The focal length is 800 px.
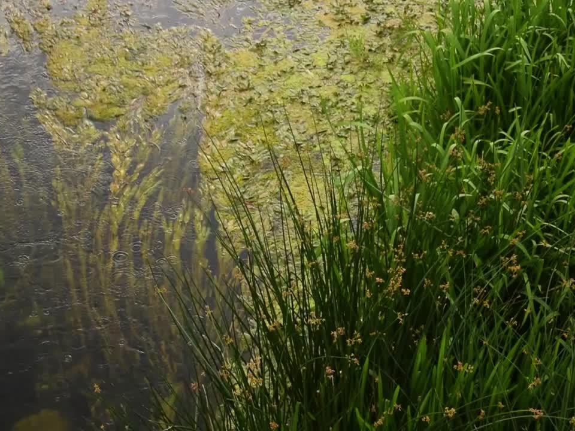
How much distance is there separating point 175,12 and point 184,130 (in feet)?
2.68

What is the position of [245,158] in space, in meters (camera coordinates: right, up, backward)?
(-0.15, 0.21, -2.95)

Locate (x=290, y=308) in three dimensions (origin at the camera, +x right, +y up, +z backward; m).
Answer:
(0.01, -0.21, -1.78)

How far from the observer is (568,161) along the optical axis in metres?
2.29

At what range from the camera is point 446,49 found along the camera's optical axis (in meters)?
2.78

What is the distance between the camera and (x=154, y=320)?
2.43 meters

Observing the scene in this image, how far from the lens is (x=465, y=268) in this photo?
2.07 meters

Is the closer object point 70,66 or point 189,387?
point 189,387

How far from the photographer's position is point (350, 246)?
1.79m

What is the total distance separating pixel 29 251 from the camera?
263cm

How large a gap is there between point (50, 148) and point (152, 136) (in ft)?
1.21

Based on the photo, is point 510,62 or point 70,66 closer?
point 510,62

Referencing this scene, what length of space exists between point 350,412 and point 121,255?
3.98 feet

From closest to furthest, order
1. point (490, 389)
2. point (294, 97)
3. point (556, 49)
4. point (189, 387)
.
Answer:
point (490, 389) → point (189, 387) → point (556, 49) → point (294, 97)

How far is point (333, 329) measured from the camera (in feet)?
5.91

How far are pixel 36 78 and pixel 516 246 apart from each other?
206 cm

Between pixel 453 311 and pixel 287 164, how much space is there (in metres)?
1.28

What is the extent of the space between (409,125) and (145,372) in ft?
3.80

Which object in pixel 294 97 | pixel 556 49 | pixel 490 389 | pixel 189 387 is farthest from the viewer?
pixel 294 97

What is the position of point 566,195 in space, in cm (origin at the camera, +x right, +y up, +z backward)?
(76, 5, -217)

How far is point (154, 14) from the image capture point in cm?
361

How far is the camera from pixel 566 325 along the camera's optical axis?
1.98 metres

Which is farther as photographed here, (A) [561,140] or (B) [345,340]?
(A) [561,140]
